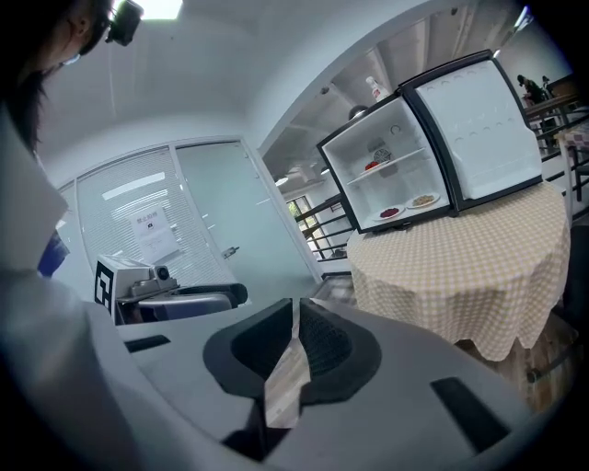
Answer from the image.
**Question:** depth from camera for point [336, 261]
**Answer:** ~1.97 metres

**Question:** Are the camera and point [307, 278] separated by more than 0.87 metres? (Y/N)
**Answer:** Y

**Question:** Is point [360, 231] more distant from the camera than 0.98 metres? (Y/N)
**Answer:** N

**Question:** In this image, which is closer: point [187, 230] or point [402, 171]?
**Answer:** point [402, 171]

**Question:** What is the distance between the camera and point [193, 154]?
**Answer:** ~1.29 metres

**Question:** More than 1 metre between the camera and point [254, 178]? (Y/N)
**Answer:** Y

